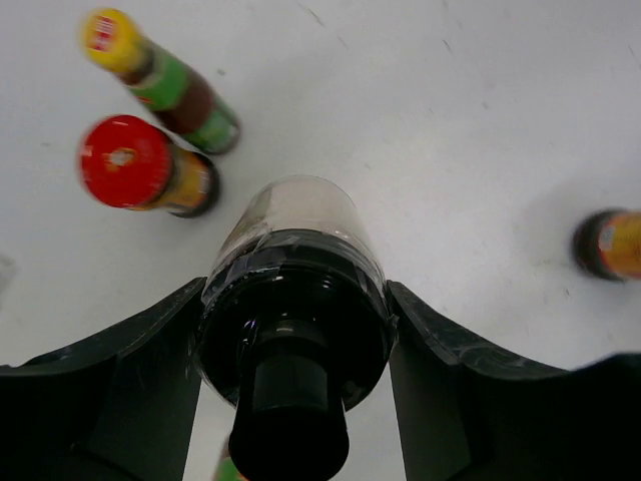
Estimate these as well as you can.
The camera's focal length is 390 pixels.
<question>Give me the depth of the spot at (154, 170). (in centimeters) Tell me briefly.</question>
<answer>Roughly 27.4 centimeters from the viewpoint.</answer>
<question>Find out if the red-lidded jar at (135, 165) is farther than 40 centimeters from the camera
Write 1 for yes and 0 for no.</question>
<answer>0</answer>
<question>Please verify whether the lens is less than 27 centimeters from the spot at (424, 192). Write 1 for yes and 0 for no.</question>
<answer>0</answer>
<question>At what distance from the camera does the spot at (127, 28) appear, in centimeters? Tell me briefly.</question>
<answer>Looks like 22.0 centimeters.</answer>
<question>The spot at (409, 301) — depth, in centimeters? Answer in a sentence.</question>
<answer>Its depth is about 11.8 centimeters.</answer>
<question>How far back from the slim yellow-capped bottle at (160, 80) is the spot at (248, 89) along the optical axis, in centimeters? Tell me briefly.</question>
<answer>About 14.6 centimeters.</answer>
